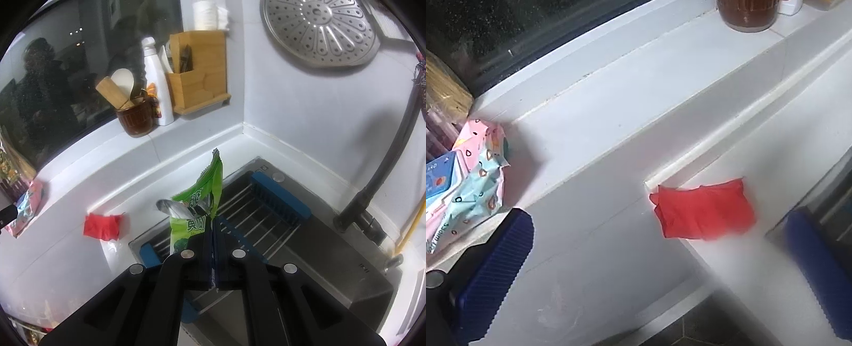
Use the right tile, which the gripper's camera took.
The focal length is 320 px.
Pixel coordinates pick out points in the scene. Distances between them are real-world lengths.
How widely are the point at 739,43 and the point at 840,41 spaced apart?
27.0cm

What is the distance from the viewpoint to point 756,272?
1.129ft

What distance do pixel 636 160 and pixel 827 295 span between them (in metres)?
0.299

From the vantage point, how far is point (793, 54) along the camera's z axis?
1.331 ft

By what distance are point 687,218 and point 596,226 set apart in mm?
121

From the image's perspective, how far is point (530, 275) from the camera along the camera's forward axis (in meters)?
0.411

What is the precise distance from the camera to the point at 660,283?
0.769m

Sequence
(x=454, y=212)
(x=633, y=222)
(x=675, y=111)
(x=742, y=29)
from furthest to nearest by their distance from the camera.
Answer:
(x=633, y=222)
(x=742, y=29)
(x=675, y=111)
(x=454, y=212)

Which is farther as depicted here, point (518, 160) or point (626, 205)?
point (626, 205)

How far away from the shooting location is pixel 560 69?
378 millimetres

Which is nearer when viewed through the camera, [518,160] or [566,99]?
[518,160]

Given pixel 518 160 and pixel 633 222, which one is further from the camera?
pixel 633 222

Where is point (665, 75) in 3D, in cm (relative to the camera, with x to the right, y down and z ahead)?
(3.2, -12.1, 37.5)

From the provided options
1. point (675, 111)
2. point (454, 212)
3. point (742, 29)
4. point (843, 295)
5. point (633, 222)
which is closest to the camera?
point (843, 295)

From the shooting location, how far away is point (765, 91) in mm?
428

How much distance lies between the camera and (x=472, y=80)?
0.349 meters

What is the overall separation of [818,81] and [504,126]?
0.509m

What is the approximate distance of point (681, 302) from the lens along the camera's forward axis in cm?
107.7

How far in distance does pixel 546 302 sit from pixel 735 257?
0.334 meters

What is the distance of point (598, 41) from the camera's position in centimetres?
38.3

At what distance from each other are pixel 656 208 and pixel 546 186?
0.133 metres

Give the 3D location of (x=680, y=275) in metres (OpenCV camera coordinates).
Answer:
(0.107, 0.283, 0.823)

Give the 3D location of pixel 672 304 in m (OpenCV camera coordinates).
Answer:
(0.111, 0.472, 1.048)
